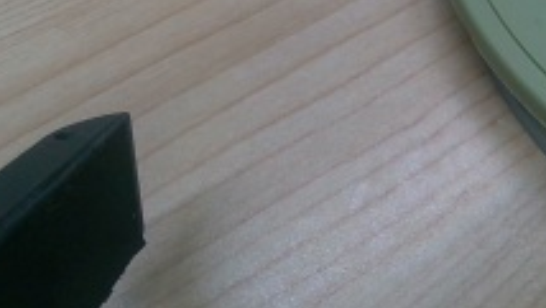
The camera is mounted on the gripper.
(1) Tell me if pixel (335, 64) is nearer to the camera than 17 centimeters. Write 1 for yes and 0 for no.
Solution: 1
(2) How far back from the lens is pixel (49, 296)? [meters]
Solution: 0.071
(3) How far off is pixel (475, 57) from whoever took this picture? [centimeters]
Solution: 12.3
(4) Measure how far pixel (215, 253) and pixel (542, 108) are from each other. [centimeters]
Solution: 6.9
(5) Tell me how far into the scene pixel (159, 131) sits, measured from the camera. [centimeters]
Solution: 12.5
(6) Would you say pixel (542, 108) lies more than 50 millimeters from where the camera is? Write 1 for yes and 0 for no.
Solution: 1
